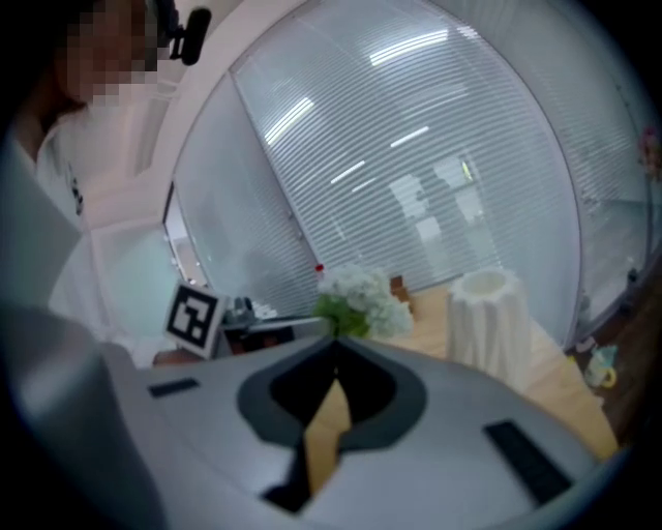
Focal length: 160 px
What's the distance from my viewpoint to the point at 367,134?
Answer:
0.431 m.
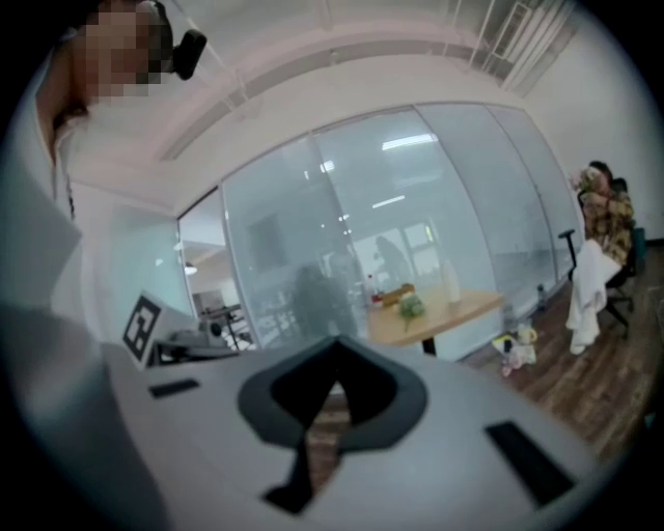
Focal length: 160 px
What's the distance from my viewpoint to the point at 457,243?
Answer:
1.034 m.
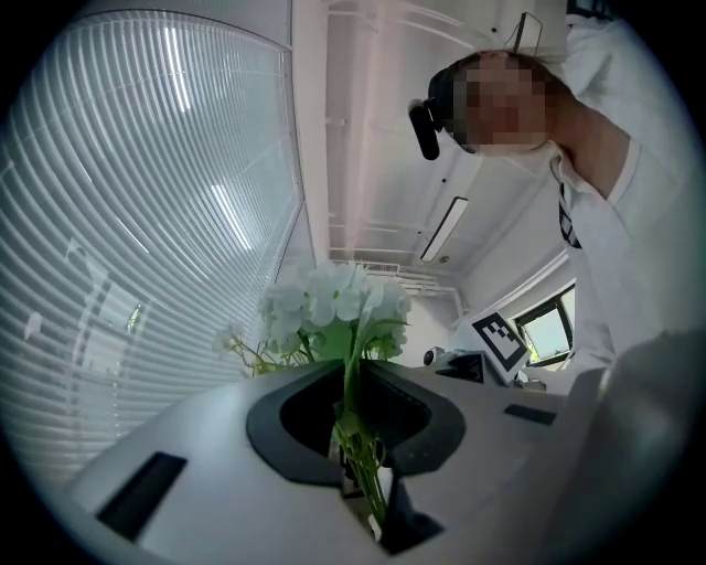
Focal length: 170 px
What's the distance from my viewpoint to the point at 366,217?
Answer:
2.716 m.
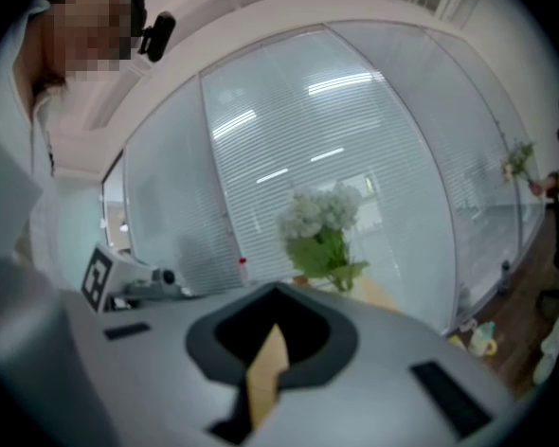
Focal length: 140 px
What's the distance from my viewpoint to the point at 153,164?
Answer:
0.799 m.
